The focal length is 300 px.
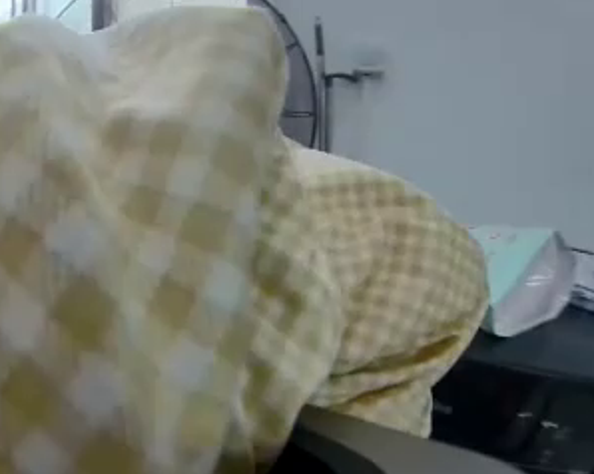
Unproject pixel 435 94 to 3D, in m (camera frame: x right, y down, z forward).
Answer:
(0.405, -0.385, 0.841)

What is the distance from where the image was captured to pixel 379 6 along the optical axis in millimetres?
792

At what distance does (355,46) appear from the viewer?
2.755 feet

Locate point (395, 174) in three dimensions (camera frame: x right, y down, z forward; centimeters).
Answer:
(29.3, -18.0, 92.7)

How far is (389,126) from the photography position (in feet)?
2.925

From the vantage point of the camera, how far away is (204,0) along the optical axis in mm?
1130

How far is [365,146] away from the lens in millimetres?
920

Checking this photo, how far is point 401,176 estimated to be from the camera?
924mm

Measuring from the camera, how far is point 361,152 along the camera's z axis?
92.7cm

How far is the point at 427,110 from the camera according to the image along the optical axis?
858mm

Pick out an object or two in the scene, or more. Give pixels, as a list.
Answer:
- fabric (4, 345)

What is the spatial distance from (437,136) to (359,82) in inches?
10.31
